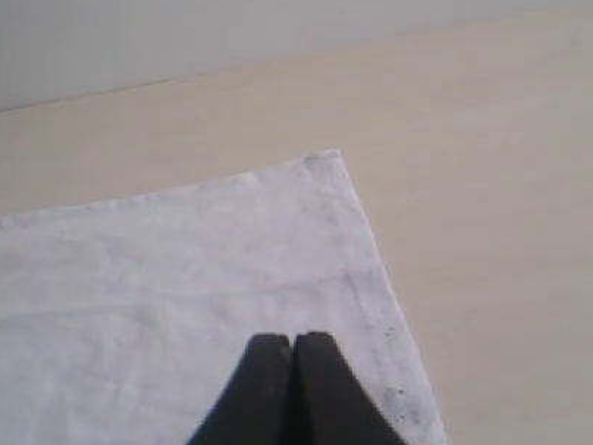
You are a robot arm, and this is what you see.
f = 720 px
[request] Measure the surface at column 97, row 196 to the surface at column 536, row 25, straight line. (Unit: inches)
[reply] 16.4
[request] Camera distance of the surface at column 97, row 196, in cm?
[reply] 52.4
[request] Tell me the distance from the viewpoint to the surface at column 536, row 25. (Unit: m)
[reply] 0.655
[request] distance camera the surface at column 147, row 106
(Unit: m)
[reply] 0.635
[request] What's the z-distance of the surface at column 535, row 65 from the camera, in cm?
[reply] 59.2
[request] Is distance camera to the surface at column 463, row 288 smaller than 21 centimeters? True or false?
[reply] False
